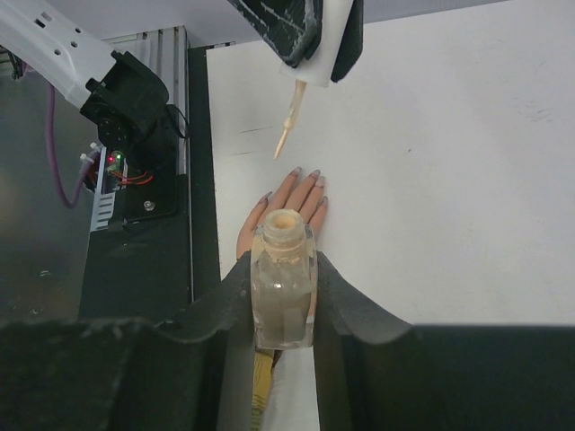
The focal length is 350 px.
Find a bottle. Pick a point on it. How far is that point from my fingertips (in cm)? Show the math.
Where the fingertips would meet: at (285, 261), depth ~ 14.9 cm
Bottle: at (284, 253), depth ~ 10.8 cm
Forward = object depth - fingertip depth = 10.8 - 14.9 = -4.1 cm
Right of the fingertips ~ 0.0 cm
Down from the fingertips ~ -0.7 cm
Total distance = sqrt(forward**2 + right**2 + down**2) = sqrt((-4.1)**2 + 0.0**2 + (-0.7)**2) = 4.2 cm
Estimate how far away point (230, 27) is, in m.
0.663
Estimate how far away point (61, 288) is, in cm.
41.2
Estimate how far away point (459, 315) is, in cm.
37.1
